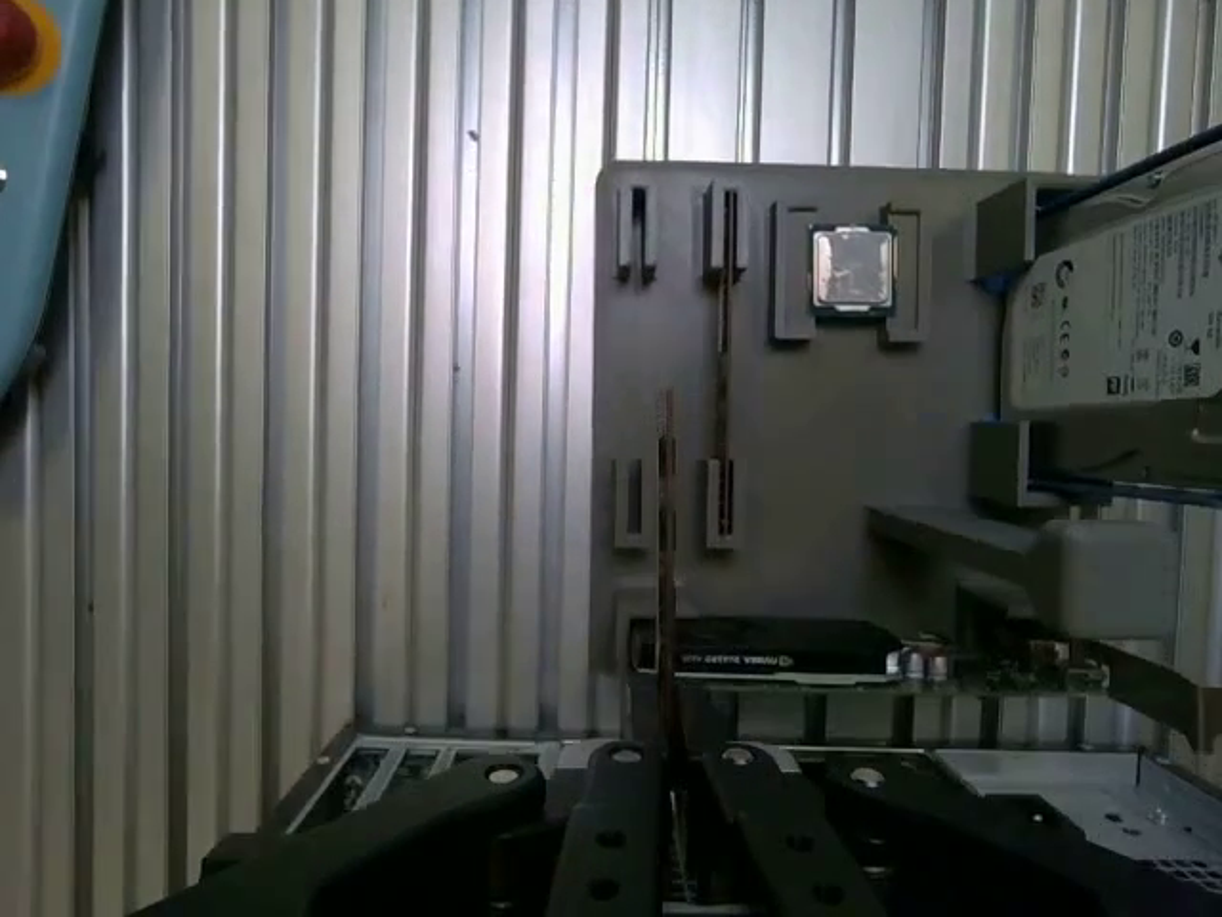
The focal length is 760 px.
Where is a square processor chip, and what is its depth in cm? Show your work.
Pixel: (850, 256)
Edges: (852, 226), (852, 316)
Apparent span = 316 - 226 = 90 px
Physical span ~ 3.6 cm
Depth = focal length * physical span / apparent span = 760 * 3.6 / 90 = 30.4 cm
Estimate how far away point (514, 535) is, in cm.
32.1
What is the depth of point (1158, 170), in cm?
23.2
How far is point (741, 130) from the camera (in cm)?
31.7
